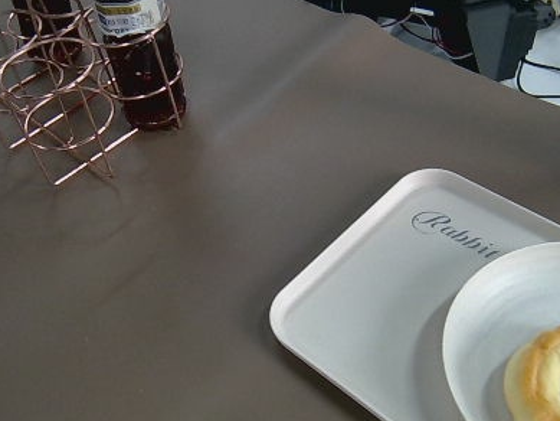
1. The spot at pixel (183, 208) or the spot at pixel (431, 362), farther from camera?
the spot at pixel (183, 208)
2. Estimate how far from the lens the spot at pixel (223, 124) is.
roughly 0.687 m
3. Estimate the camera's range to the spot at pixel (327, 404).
roughly 0.469 m
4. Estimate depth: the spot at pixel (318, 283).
roughly 0.540 m
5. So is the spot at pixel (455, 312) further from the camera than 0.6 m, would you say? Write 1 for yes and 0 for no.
0
